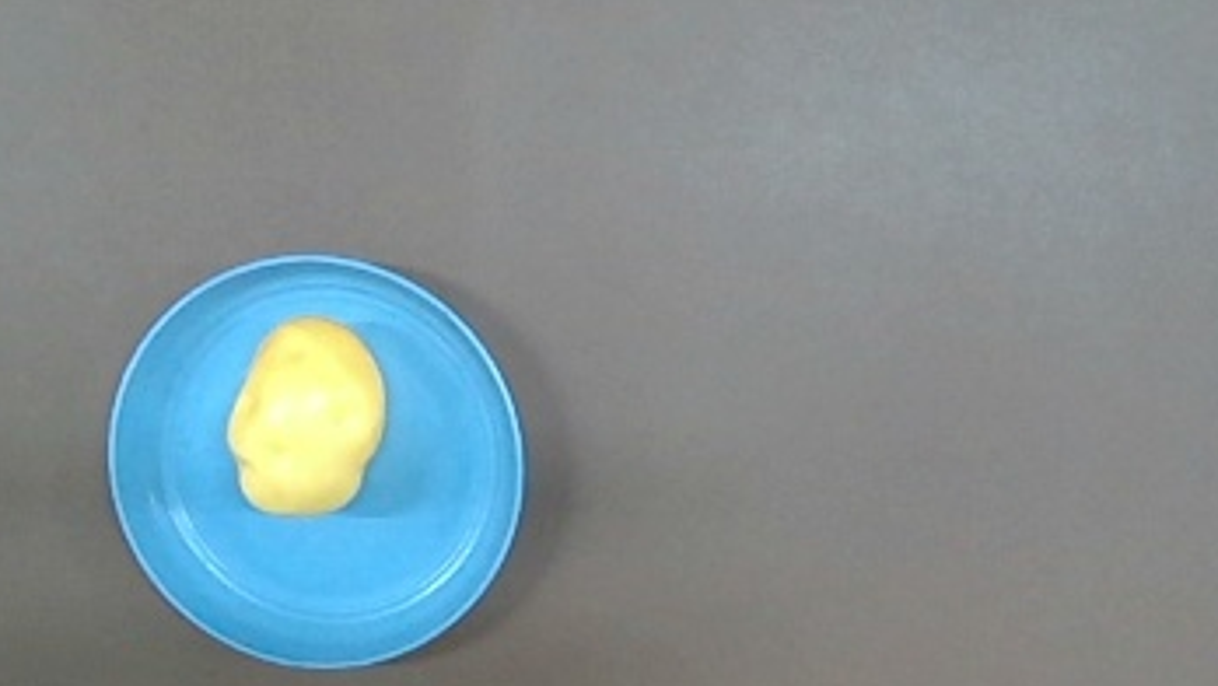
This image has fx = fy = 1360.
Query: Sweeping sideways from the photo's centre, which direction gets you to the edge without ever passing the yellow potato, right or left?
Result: right
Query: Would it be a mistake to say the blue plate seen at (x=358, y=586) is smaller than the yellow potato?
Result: yes
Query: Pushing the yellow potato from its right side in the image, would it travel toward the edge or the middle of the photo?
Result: the edge
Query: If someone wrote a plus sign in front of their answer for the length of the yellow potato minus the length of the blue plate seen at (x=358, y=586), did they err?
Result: yes
